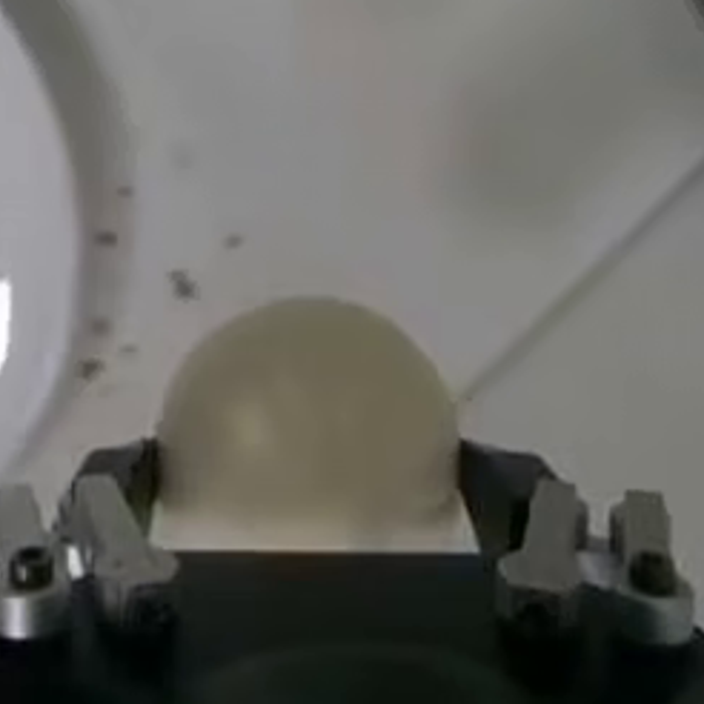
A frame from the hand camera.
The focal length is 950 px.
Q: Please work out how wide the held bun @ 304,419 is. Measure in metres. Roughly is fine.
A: 0.07
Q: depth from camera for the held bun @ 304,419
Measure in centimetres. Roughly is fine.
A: 23
